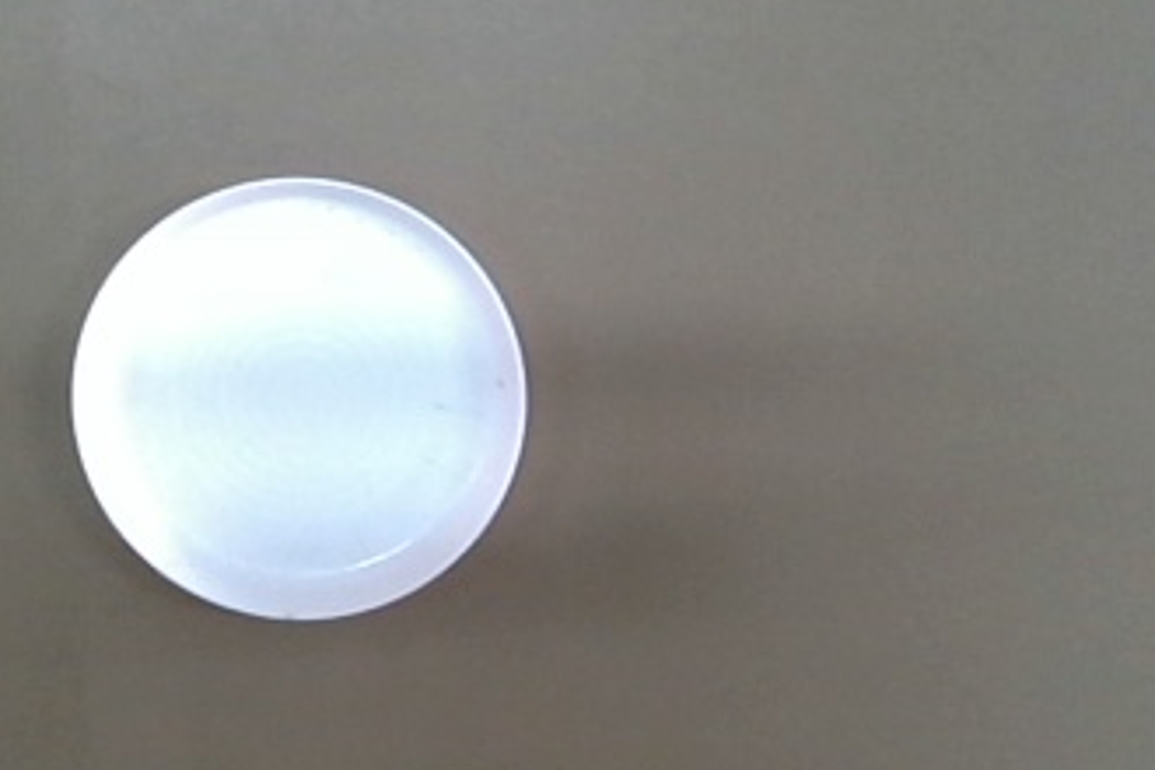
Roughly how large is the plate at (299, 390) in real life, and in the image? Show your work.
True size ~ 18.5 cm
Opposite edges: (71, 399), (523, 399)
Apparent size = 523 - 71 = 452 px
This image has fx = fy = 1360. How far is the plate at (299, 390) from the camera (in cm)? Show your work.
Depth = focal length * true size / apparent size = 1360 * 18.5 / 452 = 55.7 cm
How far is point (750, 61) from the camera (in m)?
0.55
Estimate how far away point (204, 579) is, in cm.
57.4
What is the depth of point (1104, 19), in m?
0.55
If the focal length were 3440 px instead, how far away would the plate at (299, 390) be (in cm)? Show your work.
Depth = focal length * true size / apparent size = 3440 * 18.5 / 452 = 140.8 cm
